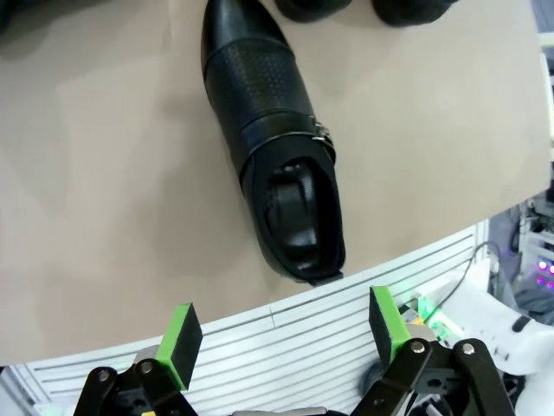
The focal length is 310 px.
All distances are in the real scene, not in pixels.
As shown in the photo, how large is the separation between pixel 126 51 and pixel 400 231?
1.190 feet

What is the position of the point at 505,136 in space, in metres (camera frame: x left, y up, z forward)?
(-0.362, 0.123, 0.402)

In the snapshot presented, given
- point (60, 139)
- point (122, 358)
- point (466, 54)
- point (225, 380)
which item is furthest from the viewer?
point (225, 380)

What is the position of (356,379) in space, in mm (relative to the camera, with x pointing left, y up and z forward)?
(-170, -365, 615)

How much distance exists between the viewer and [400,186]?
0.356 m

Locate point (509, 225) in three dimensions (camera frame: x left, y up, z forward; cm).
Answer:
(-164.2, -8.7, 182.2)

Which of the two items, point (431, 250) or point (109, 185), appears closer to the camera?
point (109, 185)

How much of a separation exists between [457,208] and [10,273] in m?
0.566

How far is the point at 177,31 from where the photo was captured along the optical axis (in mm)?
248

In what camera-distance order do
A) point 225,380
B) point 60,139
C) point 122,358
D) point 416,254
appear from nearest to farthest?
point 60,139 → point 122,358 → point 225,380 → point 416,254

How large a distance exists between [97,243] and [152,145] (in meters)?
0.110

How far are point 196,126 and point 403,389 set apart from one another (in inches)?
10.34

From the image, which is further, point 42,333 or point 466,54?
point 466,54

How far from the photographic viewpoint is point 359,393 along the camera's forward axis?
2.072ft

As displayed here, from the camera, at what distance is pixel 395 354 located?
0.321ft

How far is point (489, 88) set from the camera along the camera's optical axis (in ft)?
1.221

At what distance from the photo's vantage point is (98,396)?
3.45 inches

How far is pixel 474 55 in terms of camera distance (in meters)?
0.352

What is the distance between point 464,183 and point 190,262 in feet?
1.223

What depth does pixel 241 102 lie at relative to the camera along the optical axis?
0.223 m

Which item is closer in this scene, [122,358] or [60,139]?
[60,139]

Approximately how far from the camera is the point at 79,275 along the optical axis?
0.271m

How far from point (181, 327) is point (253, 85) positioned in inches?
6.95
